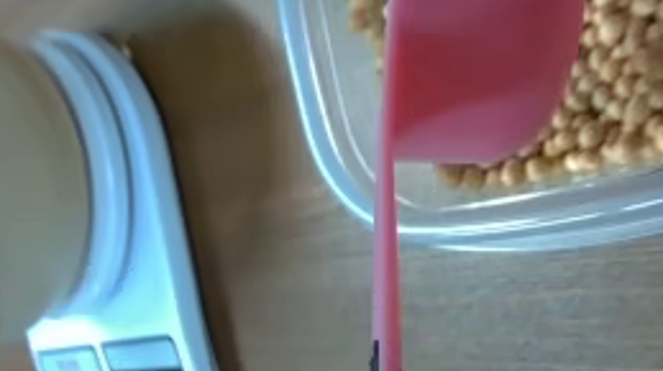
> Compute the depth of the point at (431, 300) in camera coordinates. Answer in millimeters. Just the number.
300
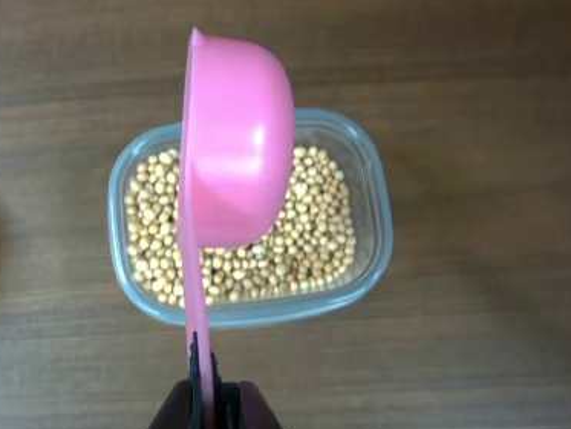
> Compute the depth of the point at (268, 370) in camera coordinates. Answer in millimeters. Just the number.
340
